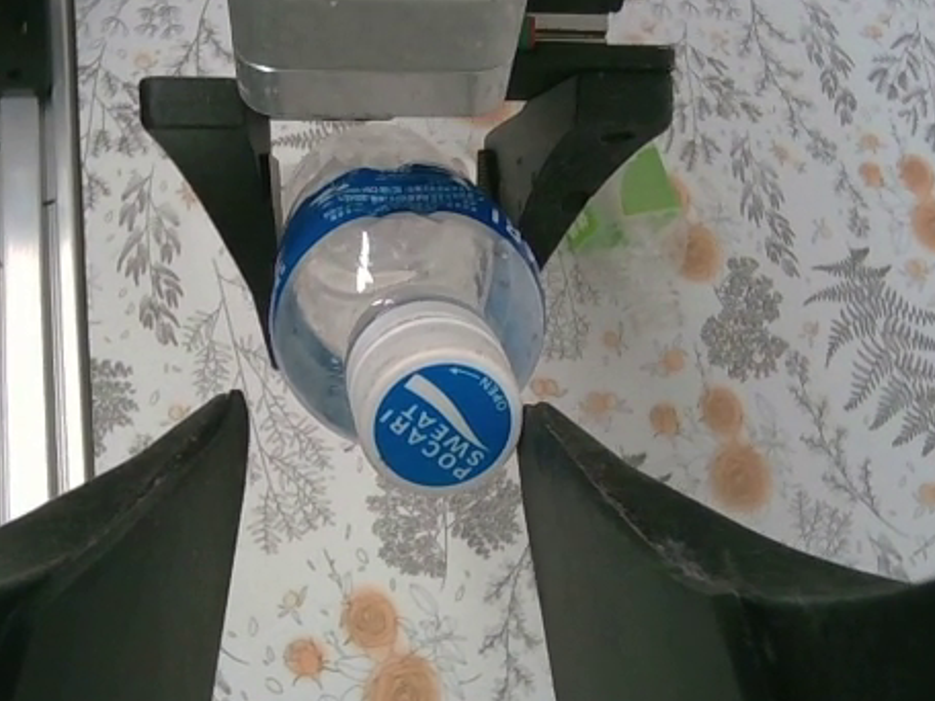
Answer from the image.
I need to move sideways to line up with the blue label at <443, 425>, and the move is 1 cm right.
Distance from the fingertips to the bottle at <409, 308>: 2 cm.
Distance from the fingertips to the small white cap at <431, 380>: 2 cm.
